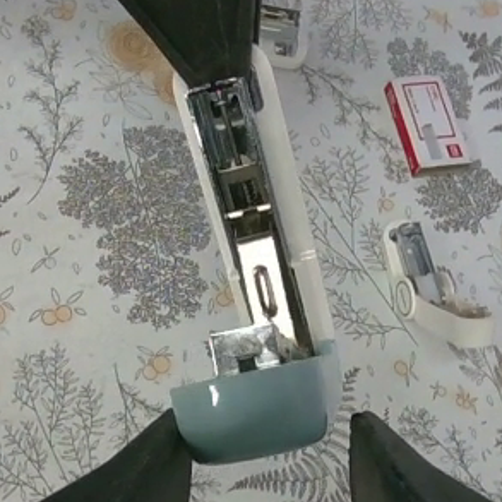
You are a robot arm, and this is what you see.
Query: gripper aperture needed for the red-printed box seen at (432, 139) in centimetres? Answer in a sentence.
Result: For the red-printed box seen at (432, 139), the width is 4.0 centimetres.
